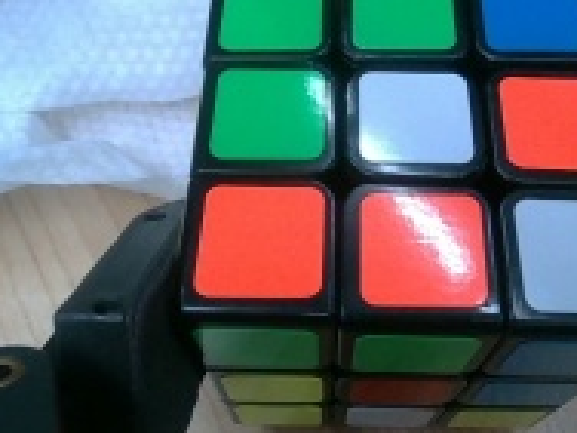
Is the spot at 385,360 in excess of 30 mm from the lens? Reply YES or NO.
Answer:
YES
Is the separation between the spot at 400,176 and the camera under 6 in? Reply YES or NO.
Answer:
YES
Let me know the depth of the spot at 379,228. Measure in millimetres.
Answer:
Estimated at 68 mm.
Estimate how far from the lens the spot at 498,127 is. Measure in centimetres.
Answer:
That's 7.4 cm.
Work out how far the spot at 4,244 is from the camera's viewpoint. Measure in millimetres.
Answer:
Roughly 156 mm from the viewpoint.
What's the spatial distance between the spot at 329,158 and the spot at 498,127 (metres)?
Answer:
About 0.019 m apart.
